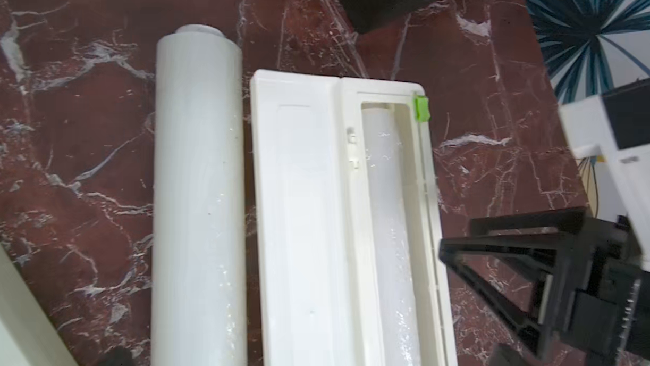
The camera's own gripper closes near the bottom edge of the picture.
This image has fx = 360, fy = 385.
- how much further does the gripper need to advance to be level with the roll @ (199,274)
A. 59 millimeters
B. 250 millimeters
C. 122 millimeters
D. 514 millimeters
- C.
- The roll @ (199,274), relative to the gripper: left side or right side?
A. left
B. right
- A.
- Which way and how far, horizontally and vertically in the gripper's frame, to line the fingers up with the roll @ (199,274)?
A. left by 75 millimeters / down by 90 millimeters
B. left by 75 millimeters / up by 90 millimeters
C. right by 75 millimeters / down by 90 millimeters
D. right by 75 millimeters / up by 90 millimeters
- A.
